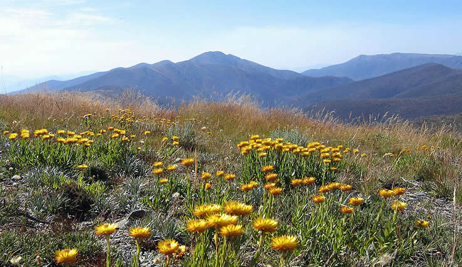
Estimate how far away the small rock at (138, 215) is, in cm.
112.8
